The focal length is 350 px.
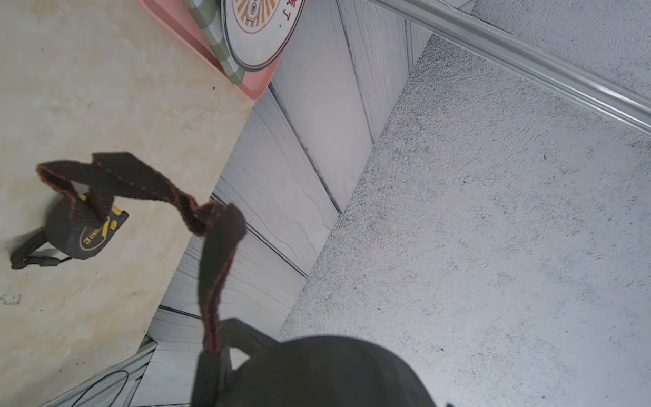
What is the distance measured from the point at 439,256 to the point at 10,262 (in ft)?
1.847

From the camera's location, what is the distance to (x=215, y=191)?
62.8 cm

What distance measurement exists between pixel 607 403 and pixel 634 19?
19.94 inches

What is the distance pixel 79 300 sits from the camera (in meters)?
0.422

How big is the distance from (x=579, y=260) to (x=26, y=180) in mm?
713

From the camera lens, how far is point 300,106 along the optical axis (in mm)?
620

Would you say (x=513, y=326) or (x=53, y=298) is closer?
(x=53, y=298)

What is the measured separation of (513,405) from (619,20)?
0.528 meters

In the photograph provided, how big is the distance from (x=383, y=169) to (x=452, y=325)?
27.1 cm

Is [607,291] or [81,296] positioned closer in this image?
[81,296]

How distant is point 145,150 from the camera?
40.8 centimetres

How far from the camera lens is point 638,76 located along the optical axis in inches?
20.05

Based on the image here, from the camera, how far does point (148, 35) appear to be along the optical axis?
1.115 ft

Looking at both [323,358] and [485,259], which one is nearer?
[323,358]

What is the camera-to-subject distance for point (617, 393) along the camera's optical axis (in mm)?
541

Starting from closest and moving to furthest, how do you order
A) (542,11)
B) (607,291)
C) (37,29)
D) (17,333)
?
1. (37,29)
2. (17,333)
3. (542,11)
4. (607,291)

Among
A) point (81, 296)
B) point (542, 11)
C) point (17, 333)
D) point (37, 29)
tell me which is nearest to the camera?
point (37, 29)

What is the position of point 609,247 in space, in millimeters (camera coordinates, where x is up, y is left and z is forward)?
(-65, -437, 559)

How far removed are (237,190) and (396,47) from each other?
1.166 feet

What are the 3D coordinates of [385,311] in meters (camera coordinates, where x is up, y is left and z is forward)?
(-0.178, -0.104, 0.613)

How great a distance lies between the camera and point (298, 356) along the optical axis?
0.260 feet

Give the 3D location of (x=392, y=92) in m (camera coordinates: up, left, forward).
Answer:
(0.173, -0.112, 0.610)

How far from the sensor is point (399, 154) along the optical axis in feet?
2.025
